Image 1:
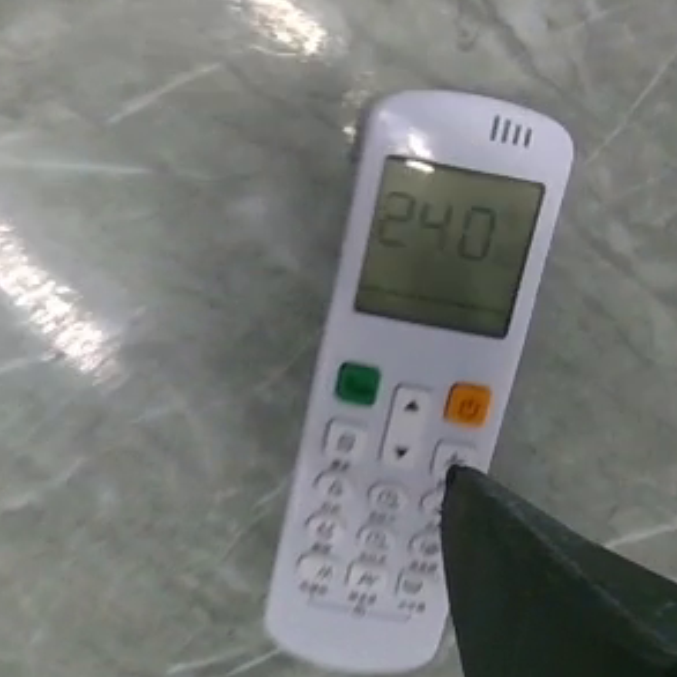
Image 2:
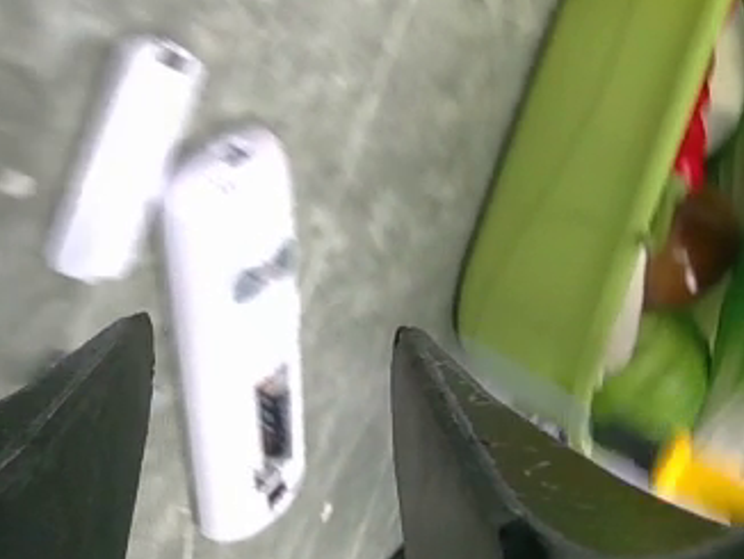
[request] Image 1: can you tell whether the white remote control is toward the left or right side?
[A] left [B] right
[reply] [B] right
